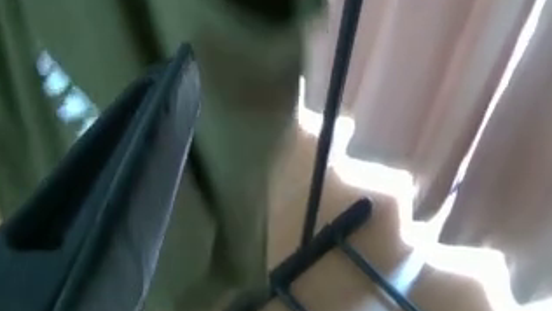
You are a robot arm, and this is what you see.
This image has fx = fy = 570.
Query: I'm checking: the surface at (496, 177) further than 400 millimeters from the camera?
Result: Yes
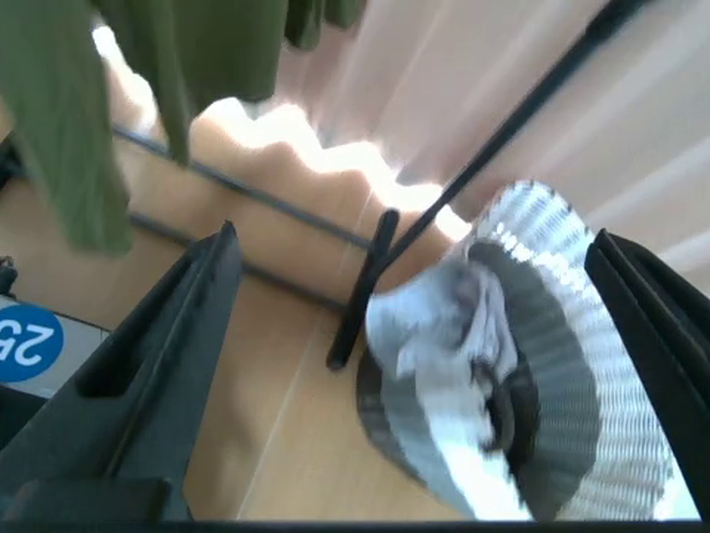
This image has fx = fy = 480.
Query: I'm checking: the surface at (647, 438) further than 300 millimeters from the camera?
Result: Yes
